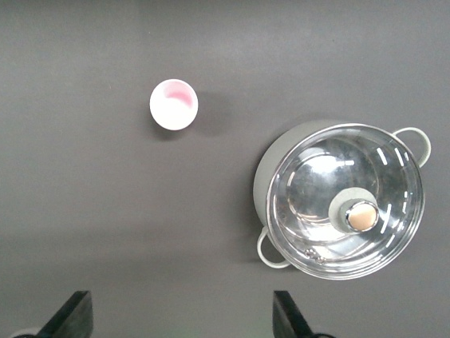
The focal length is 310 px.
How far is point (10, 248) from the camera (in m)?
0.638
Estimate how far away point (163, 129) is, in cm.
57.8
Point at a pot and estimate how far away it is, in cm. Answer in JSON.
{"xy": [339, 196], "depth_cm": 42.6}
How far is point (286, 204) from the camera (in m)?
0.561
